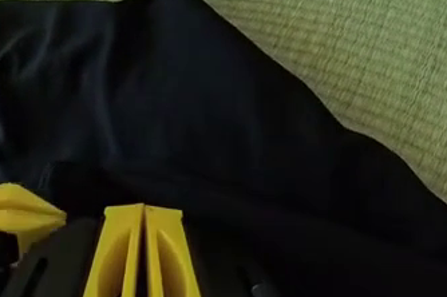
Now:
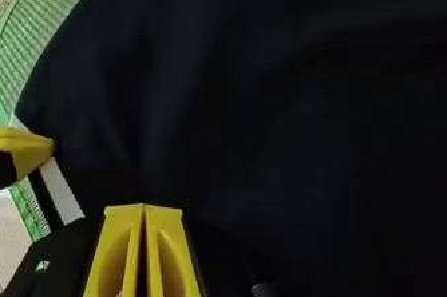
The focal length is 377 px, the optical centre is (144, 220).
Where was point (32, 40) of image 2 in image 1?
out of view
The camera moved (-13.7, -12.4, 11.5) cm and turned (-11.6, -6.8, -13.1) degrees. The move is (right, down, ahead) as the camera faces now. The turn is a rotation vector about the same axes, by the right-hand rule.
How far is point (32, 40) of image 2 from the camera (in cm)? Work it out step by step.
Match in image 1: out of view, so can't triangulate
Depth by eye ≈ 32.5 cm
